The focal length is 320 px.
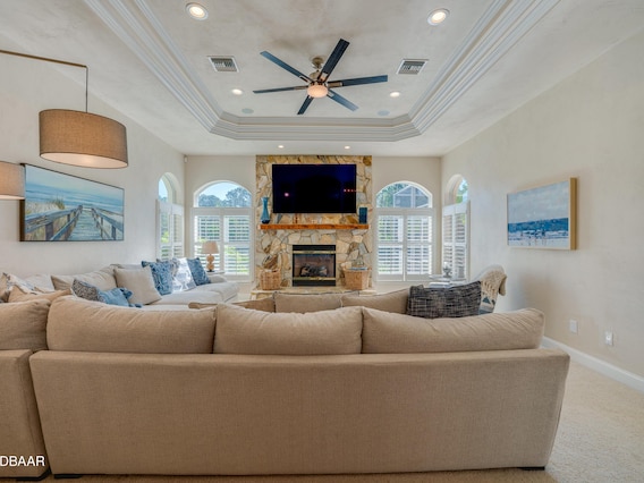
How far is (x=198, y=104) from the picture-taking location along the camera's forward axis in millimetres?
4225

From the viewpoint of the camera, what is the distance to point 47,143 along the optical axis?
1506 millimetres

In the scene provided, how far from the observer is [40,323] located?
5.06 feet

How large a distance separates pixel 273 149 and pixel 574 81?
445 cm

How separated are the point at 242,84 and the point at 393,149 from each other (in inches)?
123

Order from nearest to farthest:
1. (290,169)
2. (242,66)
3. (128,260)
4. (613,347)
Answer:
(613,347) → (242,66) → (128,260) → (290,169)

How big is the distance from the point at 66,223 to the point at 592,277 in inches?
211

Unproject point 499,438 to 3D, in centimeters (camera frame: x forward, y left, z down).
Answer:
(161, -89, 99)

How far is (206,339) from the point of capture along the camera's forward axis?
61.4 inches

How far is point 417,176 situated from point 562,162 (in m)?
3.31

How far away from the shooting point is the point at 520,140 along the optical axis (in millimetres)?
4082

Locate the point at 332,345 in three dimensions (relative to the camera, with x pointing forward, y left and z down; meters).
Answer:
(1.55, -0.05, 0.51)

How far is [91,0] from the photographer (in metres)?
2.29

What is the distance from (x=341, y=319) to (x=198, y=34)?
9.98 feet

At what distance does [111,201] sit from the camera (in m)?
4.03

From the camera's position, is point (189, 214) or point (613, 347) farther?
point (189, 214)

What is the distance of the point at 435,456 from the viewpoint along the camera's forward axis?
1606 mm

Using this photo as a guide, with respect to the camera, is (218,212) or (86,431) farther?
(218,212)

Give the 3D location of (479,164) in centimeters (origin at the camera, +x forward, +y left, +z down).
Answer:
(512, -252, -123)

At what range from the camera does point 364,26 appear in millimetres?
2934

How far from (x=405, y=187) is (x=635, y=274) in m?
4.43

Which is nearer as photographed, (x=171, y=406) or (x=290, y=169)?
(x=171, y=406)

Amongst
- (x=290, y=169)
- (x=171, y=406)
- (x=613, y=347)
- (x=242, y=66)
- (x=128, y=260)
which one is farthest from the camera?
(x=290, y=169)
